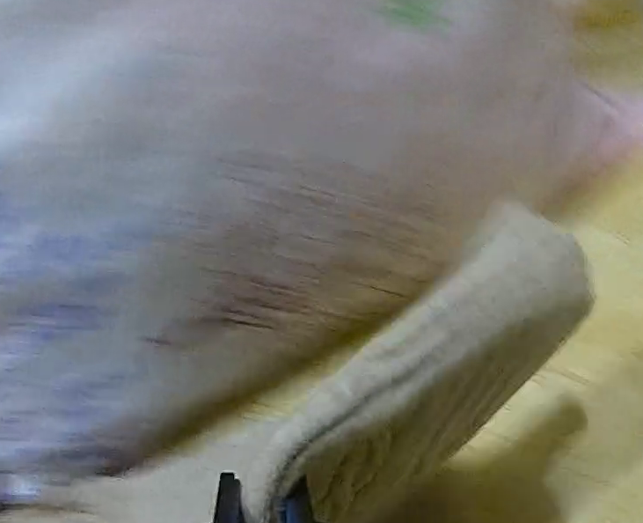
- real distance the spot at (137, 357) to the spot at (607, 48): 385 millimeters.
- depth at the spot at (513, 181): 235 millimeters.
- farther from lens, the spot at (607, 48) or the spot at (137, 357): The spot at (607, 48).
- camera-to-spot at (221, 47) distance: 180 millimeters.
- estimated depth of the spot at (368, 270): 236 millimeters.
- true distance the spot at (78, 334) to the spot at (75, 290): 21 millimeters.
- the spot at (78, 334) camera distance: 219 millimeters.
